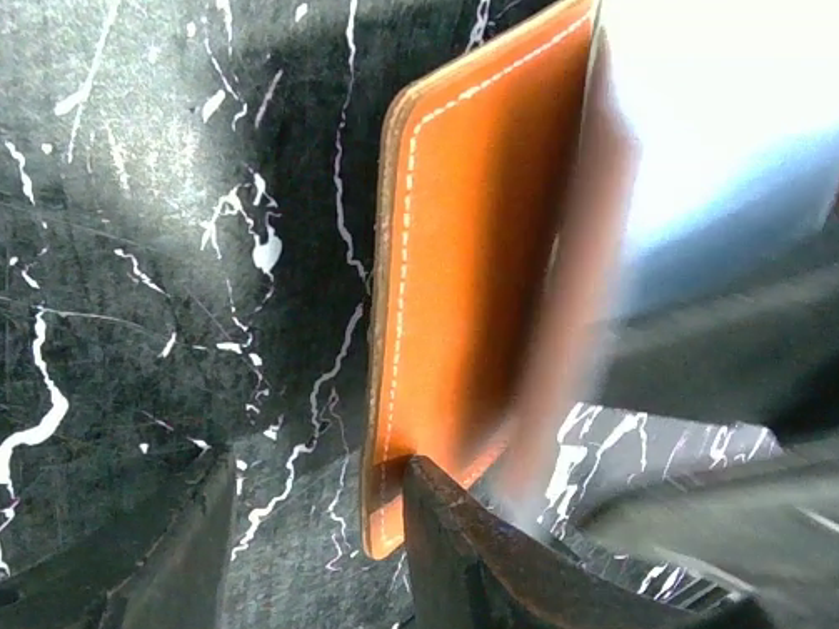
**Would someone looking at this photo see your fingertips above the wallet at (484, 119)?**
no

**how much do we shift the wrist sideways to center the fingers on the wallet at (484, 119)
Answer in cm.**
2.7 centimetres to the right

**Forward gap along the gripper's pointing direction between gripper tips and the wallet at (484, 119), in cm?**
roughly 2.3 centimetres

